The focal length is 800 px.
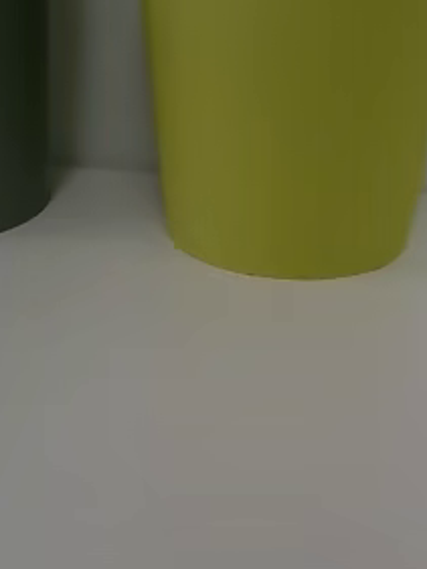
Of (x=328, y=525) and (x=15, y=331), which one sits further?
(x=15, y=331)

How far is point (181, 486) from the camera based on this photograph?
294 mm

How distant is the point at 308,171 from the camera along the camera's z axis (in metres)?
0.427

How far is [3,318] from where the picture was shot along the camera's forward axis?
0.411m

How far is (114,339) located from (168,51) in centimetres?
15.6

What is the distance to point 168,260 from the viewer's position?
482 mm

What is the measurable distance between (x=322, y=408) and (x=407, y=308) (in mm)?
113

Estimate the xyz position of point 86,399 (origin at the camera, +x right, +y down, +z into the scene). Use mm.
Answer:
(-55, 51, 346)

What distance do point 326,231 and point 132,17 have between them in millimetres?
237

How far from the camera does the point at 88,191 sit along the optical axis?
1.917 feet

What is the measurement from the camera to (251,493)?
292 millimetres

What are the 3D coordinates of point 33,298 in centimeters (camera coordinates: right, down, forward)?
(-9.5, 0.9, 43.3)

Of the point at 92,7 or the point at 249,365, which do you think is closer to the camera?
the point at 249,365

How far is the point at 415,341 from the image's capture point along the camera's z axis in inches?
15.68

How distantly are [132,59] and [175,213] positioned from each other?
161 millimetres

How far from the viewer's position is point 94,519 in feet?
0.912

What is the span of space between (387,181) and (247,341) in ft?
0.414

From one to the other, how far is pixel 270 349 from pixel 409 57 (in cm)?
16.2

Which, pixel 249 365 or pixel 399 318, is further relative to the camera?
pixel 399 318

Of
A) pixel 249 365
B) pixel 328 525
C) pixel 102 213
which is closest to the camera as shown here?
pixel 328 525

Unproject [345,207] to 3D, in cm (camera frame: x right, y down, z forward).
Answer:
(7.3, -4.1, 44.2)

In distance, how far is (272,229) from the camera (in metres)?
0.447

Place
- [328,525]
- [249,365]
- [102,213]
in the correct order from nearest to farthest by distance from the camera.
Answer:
[328,525] < [249,365] < [102,213]
